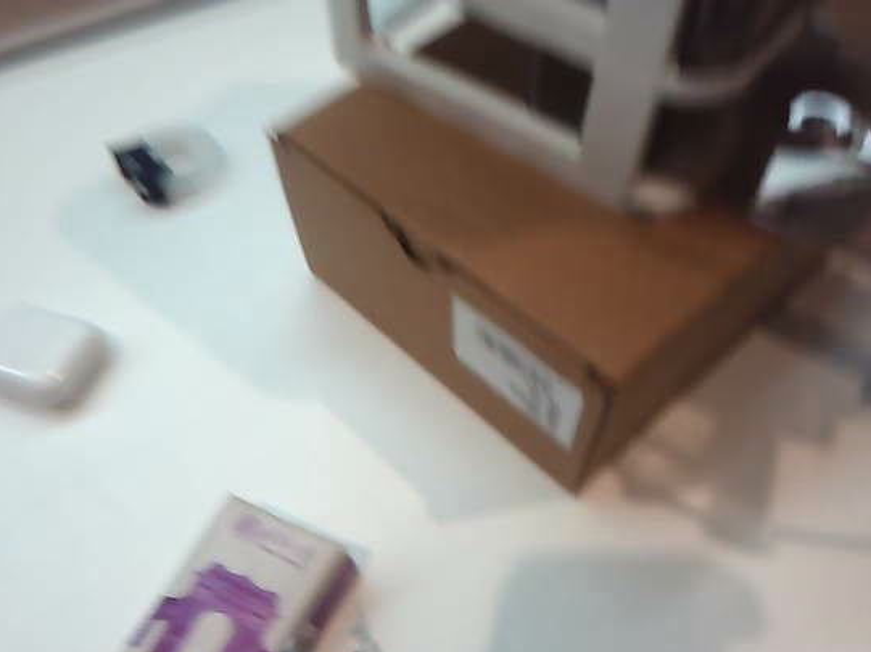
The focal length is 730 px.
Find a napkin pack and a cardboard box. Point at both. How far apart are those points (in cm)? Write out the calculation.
Napkin pack: at (229, 614), depth ≈ 24.7 cm
Cardboard box: at (512, 292), depth ≈ 23.6 cm
Difference across the image ≈ 14.3 cm
Depth difference = 24.7 - 23.6 = 1.1 cm
Straight-line distance = sqrt(difference across the image^2 + depth difference^2) = sqrt(14.3^2 + 1.1^2) = 14.3 cm
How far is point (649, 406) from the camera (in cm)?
27.3
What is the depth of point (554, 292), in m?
0.235
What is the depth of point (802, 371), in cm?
31.1
